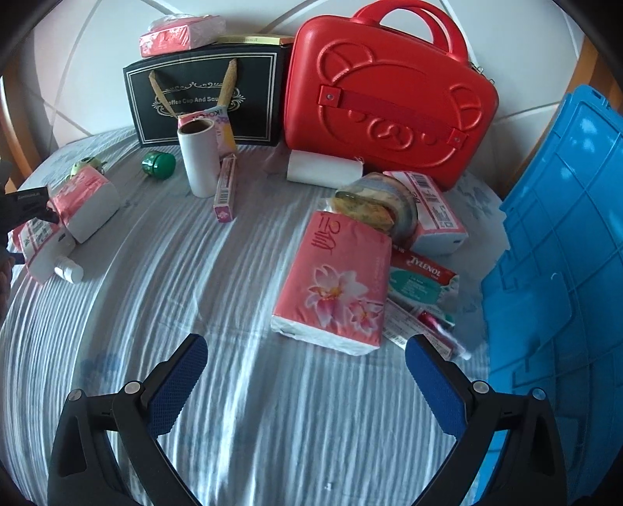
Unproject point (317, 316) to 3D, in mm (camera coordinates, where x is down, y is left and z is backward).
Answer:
(37, -8, -175)

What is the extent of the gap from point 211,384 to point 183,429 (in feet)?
0.179

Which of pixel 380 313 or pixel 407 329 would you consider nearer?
pixel 380 313

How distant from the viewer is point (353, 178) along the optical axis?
11.81 inches

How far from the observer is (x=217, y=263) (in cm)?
24.4

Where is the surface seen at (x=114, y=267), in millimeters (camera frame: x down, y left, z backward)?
(2, 233, -221)

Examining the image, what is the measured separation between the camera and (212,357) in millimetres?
195

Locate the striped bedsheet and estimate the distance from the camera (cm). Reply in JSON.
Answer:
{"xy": [194, 311], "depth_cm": 21.5}

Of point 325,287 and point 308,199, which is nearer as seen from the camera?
point 325,287

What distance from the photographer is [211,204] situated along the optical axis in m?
0.287

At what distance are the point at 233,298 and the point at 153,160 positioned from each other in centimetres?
24.5

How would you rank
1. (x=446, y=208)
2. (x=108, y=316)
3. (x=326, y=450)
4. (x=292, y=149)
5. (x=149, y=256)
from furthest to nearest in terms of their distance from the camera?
(x=292, y=149)
(x=446, y=208)
(x=149, y=256)
(x=108, y=316)
(x=326, y=450)

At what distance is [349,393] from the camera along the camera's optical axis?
19.5 cm

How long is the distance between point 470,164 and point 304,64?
520mm

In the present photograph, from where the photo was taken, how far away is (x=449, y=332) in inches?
8.67

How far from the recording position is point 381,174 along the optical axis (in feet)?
0.850

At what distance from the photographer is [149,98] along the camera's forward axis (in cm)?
26.3

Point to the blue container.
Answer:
(561,249)

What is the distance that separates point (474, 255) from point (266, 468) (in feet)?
1.262
